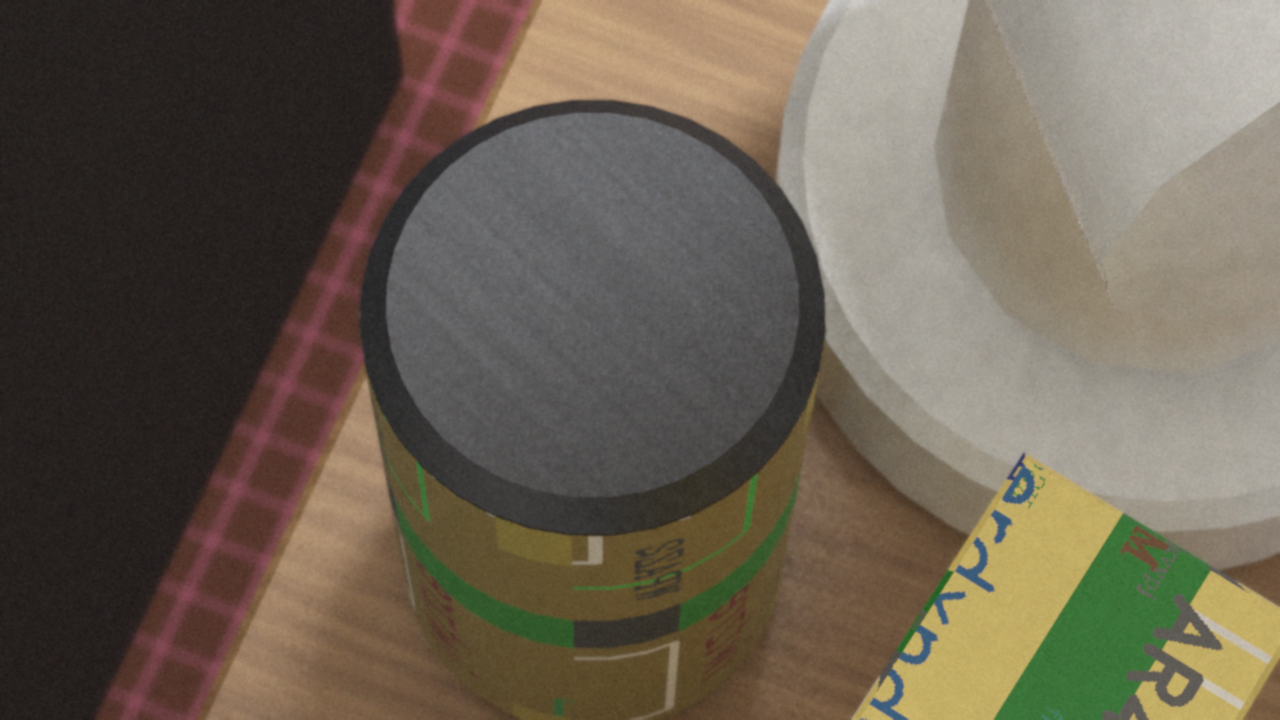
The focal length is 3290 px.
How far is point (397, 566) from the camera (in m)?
0.57
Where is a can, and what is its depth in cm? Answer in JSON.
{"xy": [592, 404], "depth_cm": 45.5}
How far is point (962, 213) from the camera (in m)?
0.55
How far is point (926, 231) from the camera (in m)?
0.56
